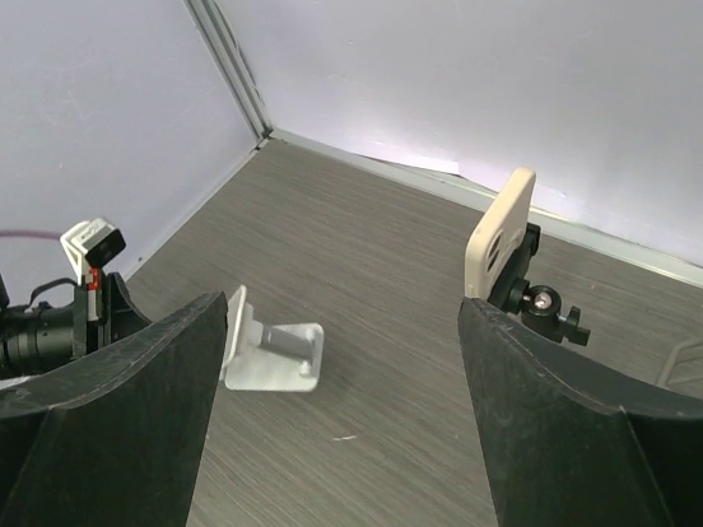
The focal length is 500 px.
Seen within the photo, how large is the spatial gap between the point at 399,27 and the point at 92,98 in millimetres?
422

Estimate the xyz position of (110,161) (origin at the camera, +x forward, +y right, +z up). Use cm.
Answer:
(71.7, -35.2, 15.0)

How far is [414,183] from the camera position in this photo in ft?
2.300

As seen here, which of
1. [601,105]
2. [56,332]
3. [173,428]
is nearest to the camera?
[173,428]

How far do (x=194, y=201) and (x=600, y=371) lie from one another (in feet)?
2.758

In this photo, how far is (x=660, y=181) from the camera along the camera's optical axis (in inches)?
19.89

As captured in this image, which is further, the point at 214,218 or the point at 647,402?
the point at 214,218

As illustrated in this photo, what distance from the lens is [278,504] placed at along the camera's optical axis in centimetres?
49.3

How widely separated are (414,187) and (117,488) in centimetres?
64.3

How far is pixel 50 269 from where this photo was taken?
2.340 feet

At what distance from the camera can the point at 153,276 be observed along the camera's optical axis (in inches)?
28.54

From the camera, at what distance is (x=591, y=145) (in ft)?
1.721

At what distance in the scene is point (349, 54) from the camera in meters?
0.645

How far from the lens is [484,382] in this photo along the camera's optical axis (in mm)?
123

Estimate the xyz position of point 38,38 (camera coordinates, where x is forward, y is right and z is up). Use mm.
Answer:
(591, -380, 273)

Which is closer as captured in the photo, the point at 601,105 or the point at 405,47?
the point at 601,105

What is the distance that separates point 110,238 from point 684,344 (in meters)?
0.567

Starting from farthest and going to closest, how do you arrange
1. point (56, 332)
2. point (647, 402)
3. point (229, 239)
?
point (229, 239) → point (56, 332) → point (647, 402)

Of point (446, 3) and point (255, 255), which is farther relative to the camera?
point (255, 255)

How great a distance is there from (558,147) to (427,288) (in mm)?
217

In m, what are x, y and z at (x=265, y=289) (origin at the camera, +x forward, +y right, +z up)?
(0.657, -0.113, -0.034)

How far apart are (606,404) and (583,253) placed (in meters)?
0.548

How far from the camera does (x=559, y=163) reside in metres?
0.572
